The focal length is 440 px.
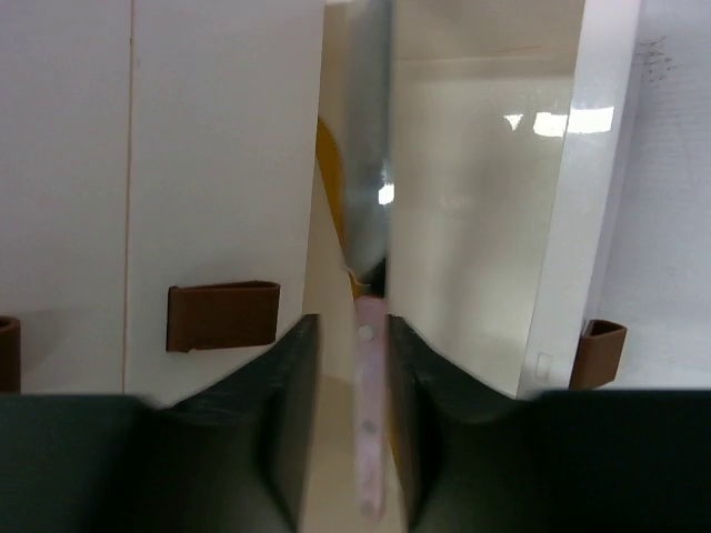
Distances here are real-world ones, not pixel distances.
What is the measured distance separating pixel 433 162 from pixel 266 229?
10.8 centimetres

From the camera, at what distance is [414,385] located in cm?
8.4

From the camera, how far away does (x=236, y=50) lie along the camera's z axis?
0.454 ft

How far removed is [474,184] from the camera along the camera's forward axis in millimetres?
217

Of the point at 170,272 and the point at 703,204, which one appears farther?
the point at 703,204

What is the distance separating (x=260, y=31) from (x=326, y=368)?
18.2 cm

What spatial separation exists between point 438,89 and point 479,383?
0.587 feet

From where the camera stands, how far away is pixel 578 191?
0.423 feet

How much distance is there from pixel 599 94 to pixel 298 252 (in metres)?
0.115

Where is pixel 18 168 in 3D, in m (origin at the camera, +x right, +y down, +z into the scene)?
(-0.072, -0.021, 0.094)

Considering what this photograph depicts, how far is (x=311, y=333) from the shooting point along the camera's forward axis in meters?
0.123

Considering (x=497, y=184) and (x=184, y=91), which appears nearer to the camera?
(x=184, y=91)

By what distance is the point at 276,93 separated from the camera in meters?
0.155

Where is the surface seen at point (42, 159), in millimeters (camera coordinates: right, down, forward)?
(-70, -24, 97)

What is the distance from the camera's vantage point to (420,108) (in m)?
0.230

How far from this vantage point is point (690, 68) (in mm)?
169

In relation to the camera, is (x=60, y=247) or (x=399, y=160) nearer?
(x=60, y=247)

